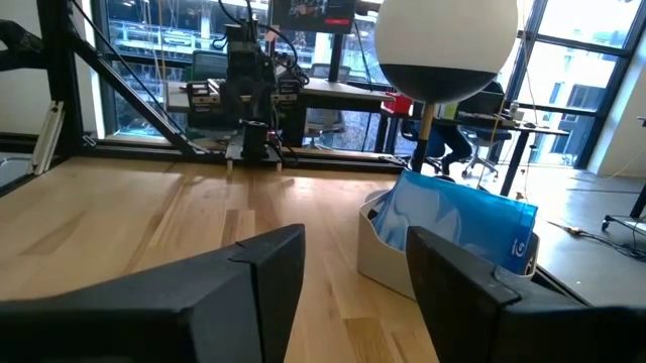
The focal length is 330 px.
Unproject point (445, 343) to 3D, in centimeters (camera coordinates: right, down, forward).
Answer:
(2.9, 3.9, 7.9)

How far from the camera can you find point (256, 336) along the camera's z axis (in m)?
0.06

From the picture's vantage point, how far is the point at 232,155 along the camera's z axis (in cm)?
73.5

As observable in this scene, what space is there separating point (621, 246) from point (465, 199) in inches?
104.54

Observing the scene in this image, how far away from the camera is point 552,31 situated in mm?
3355

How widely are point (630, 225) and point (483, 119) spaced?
1.46m

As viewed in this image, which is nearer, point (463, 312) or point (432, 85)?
point (463, 312)

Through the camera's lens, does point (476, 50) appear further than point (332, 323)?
Yes

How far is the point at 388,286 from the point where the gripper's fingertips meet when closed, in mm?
302

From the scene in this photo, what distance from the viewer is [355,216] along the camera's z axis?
0.56 m

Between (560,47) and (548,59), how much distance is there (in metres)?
0.16

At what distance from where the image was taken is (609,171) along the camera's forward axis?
3.75 meters

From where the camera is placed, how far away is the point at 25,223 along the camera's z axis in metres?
0.41

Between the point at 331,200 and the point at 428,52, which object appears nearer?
the point at 428,52

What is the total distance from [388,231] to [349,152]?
49.1 centimetres

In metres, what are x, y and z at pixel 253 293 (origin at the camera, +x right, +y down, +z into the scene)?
(-0.014, 0.022, 0.064)

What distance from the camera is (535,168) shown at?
12.720 ft

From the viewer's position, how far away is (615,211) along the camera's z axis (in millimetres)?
2846

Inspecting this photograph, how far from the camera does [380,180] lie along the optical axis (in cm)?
75.6

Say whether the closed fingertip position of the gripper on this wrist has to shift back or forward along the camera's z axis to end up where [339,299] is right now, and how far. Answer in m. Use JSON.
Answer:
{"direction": "forward", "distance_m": 0.246}

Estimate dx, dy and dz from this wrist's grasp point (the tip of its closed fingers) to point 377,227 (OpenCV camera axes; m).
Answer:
(0.056, 0.038, 0.309)

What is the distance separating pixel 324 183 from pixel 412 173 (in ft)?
0.88

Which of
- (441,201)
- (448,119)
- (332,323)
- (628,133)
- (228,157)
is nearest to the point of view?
(332,323)

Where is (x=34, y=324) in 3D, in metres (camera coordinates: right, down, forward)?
(-0.032, 0.015, 0.035)

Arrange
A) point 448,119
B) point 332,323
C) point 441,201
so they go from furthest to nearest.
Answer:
point 448,119
point 441,201
point 332,323

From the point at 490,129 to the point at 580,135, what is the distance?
245.5 cm

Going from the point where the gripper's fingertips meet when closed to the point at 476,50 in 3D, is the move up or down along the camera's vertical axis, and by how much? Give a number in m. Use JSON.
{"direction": "up", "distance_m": 0.189}
